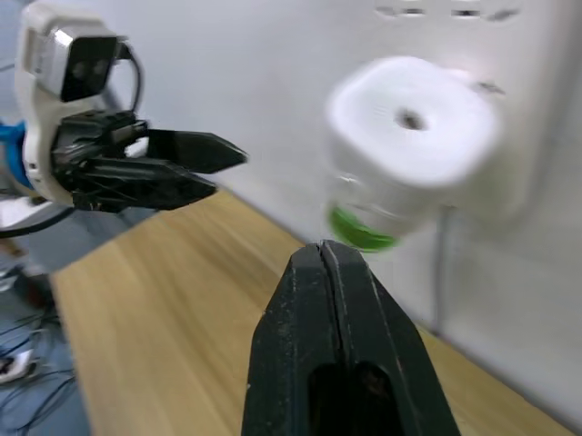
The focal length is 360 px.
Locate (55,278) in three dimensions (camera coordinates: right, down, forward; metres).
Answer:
(-0.341, 0.083, 0.507)

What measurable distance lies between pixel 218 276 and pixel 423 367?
39.9 cm

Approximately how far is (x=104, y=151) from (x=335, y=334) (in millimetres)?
206

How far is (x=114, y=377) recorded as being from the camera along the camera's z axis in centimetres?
36.0

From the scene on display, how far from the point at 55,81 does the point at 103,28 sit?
4.0 cm

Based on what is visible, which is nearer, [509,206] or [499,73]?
[499,73]

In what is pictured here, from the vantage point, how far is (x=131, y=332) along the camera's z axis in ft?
1.311

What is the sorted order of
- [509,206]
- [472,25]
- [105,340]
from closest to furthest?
[472,25] < [509,206] < [105,340]

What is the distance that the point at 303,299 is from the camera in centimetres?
6.8

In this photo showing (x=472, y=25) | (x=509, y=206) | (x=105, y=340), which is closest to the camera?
(x=472, y=25)

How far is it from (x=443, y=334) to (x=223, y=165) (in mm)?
253

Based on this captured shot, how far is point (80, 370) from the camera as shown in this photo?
0.374m

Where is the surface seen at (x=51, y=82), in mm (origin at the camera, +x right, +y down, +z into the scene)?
(-132, -77, 191)

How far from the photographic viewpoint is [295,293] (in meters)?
0.070

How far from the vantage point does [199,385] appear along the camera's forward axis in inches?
13.18

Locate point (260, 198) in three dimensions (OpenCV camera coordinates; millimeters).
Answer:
(-47, -34, 544)

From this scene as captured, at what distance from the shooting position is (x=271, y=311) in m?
0.070

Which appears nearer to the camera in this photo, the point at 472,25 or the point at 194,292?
the point at 472,25

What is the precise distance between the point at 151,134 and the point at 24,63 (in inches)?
3.00

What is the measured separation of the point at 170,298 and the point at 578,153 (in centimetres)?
40.6

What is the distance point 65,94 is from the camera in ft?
0.646

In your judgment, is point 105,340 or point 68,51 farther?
point 105,340

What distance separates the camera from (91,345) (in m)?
0.396
